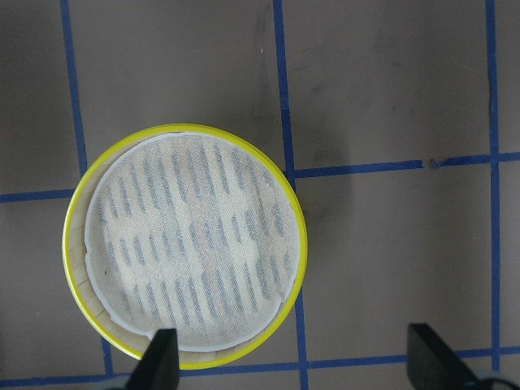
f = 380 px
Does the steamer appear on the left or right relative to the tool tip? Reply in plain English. Should be left.
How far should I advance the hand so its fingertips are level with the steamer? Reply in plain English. Something like 22.6 centimetres.
